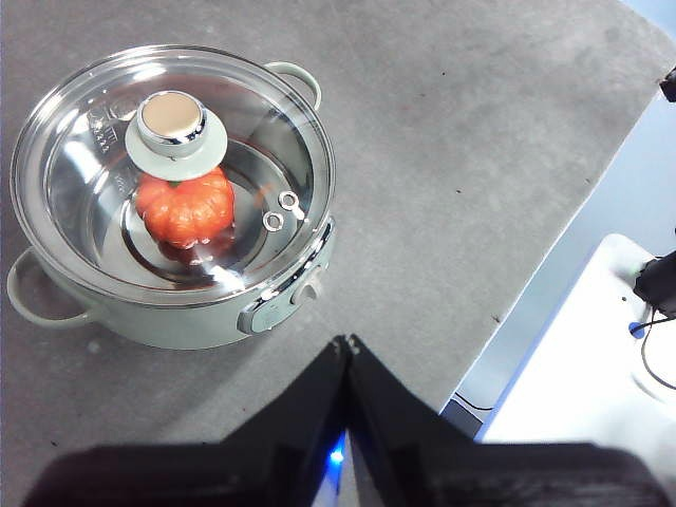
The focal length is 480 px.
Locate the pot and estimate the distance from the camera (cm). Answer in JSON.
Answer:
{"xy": [180, 317], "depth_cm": 36.2}

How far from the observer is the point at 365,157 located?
582 mm

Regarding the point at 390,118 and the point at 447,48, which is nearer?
the point at 390,118

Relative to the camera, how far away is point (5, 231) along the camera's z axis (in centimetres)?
47.8

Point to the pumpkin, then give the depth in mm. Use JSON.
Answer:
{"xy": [187, 207], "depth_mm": 395}

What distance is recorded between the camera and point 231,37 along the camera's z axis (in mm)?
622

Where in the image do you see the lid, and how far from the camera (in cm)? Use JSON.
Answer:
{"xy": [95, 158], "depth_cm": 41.4}

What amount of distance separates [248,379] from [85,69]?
0.304 meters

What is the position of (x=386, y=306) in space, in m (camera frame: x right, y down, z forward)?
(0.043, 0.056, 0.507)

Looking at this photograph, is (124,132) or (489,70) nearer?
(124,132)

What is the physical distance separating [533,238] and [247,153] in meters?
0.344

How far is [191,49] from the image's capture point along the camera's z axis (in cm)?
42.5

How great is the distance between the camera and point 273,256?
36.9 cm

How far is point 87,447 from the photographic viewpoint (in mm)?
412

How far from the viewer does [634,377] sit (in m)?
0.514

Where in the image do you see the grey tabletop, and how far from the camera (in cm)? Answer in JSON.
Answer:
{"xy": [475, 137], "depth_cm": 62.2}

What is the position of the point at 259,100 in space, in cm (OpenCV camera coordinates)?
(-7.9, -14.0, 43.8)

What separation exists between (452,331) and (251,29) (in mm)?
463

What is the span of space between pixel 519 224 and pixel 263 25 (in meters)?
0.419

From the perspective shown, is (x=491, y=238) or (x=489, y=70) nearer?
(x=491, y=238)

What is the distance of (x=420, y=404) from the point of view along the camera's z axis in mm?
93
